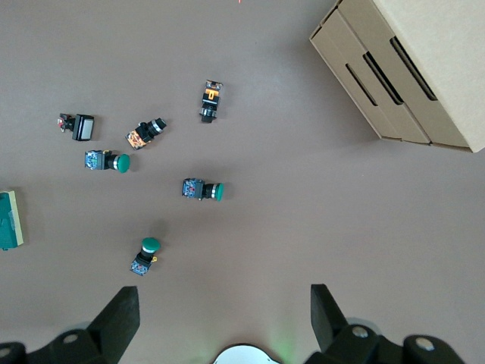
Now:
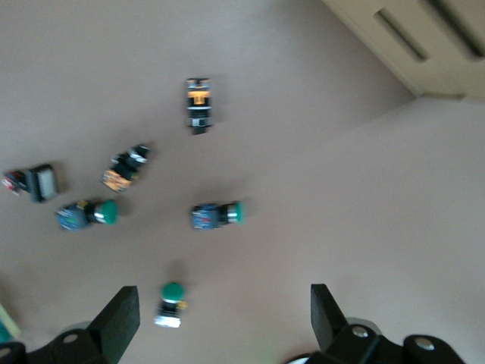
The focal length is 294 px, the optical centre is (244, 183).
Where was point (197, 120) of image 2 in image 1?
[206, 111]
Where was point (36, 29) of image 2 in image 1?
[117, 24]
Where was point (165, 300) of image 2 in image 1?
[143, 249]
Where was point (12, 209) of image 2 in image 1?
[55, 142]
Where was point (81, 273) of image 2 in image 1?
[86, 208]
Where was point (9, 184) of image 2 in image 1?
[60, 122]
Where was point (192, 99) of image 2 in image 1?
[206, 95]
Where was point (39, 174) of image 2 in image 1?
[85, 119]
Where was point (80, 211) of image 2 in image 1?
[103, 156]
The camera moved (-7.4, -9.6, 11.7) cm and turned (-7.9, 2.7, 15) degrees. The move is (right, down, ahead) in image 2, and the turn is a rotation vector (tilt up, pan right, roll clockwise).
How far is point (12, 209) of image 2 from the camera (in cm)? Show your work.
In image 1: (55, 142)
Lens distortion: small
With the camera's turn undone = (55, 142) rotated by (7.9, -2.7, -15) degrees = (21, 154)
Shift in y = 154 - 209 = -55 px
Pixels from centre = 154 - 183 = -29 px
Depth = (focal length * move down - pixels from centre * move ahead) / shift = (294 * (-9.6) - (-29) * 11.7) / (-55) = (-2822.4 - (-339.3)) / (-55) = -2483.1 / (-55) = 45.1 cm
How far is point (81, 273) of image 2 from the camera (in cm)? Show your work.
In image 1: (86, 208)
Lens distortion: small
With the camera's turn undone = (86, 208) rotated by (7.9, -2.7, -15) degrees = (77, 210)
Shift in y = 210 - 273 = -63 px
Pixels from centre = 210 - 183 = 27 px
Depth = (focal length * move down - pixels from centre * move ahead) / shift = (294 * (-9.6) - 27 * 11.7) / (-63) = (-2822.4 - 315.9) / (-63) = -3138.3 / (-63) = 49.8 cm
